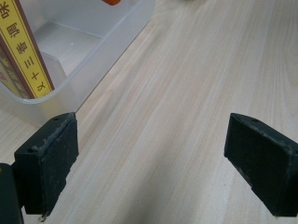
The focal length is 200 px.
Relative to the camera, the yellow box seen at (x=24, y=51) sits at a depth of 12 centimetres.
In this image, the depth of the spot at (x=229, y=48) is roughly 25 centimetres.
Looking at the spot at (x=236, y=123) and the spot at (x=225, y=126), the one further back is the spot at (x=225, y=126).
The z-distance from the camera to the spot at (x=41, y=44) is 24 centimetres.
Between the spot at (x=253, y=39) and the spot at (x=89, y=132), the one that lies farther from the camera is the spot at (x=253, y=39).
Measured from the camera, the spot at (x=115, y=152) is 17 centimetres away.
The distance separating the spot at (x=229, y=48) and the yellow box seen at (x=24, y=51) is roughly 22 centimetres.
